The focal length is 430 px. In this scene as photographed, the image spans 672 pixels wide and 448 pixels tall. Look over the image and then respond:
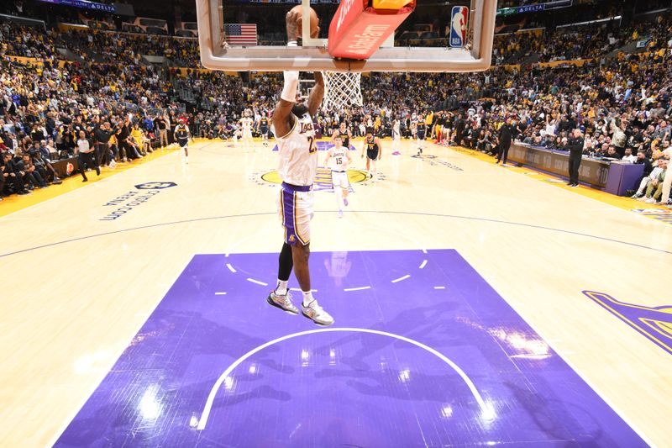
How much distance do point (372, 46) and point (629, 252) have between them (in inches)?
265

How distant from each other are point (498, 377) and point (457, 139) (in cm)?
2153

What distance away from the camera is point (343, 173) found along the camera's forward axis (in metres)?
9.42

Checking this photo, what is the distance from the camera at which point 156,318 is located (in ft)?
17.3

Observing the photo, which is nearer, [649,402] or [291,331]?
[649,402]

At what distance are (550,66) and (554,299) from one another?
1068 inches

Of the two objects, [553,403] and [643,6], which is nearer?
[553,403]

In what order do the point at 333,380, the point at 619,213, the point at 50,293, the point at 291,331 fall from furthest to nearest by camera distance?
the point at 619,213 > the point at 50,293 > the point at 291,331 > the point at 333,380

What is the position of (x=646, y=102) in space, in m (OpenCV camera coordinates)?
(12.50, -4.90, 17.28)

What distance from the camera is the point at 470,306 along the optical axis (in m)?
5.58

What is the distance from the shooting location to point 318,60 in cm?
355

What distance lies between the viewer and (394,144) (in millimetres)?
19531

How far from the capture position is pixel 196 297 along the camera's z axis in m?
5.83

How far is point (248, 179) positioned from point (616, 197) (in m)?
10.8

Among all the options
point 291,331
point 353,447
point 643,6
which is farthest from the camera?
point 643,6

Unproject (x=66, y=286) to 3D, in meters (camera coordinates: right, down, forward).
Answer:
(-3.93, 0.91, 6.26)

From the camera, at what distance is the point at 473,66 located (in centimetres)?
374

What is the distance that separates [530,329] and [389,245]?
10.7 feet

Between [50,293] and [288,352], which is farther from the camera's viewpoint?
[50,293]

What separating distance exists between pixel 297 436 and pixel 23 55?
27.0 meters

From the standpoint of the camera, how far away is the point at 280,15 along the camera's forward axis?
6.80 meters

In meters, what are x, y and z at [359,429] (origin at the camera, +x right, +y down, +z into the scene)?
(0.19, 1.70, 3.55)

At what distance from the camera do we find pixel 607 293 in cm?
602
